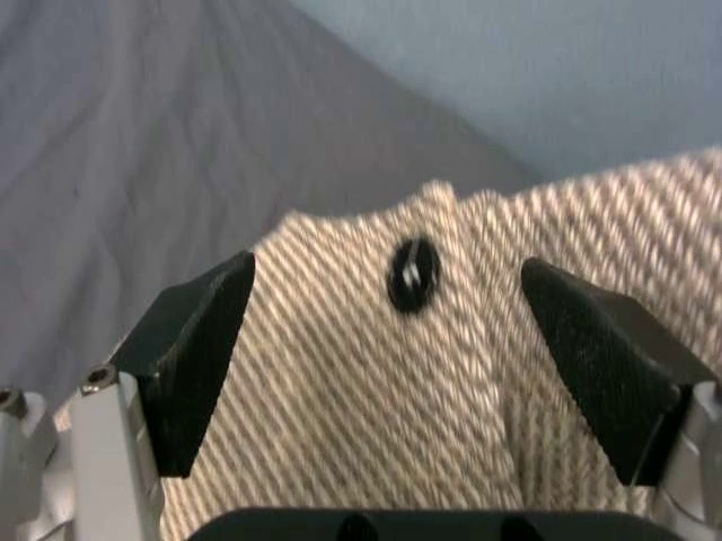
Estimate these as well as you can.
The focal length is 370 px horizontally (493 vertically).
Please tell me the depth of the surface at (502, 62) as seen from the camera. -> Depth: 38 cm.
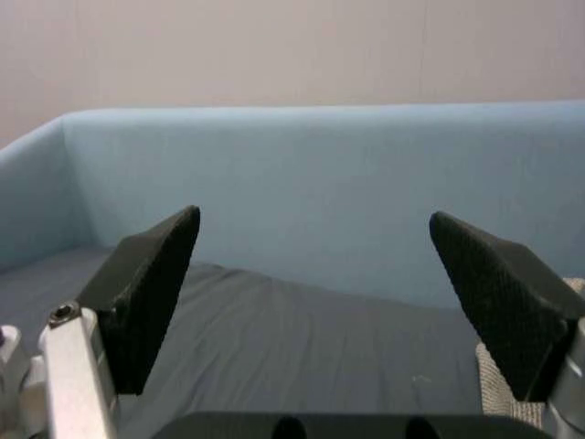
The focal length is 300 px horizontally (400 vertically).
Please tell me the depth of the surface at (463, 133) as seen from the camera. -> Depth: 68 cm.
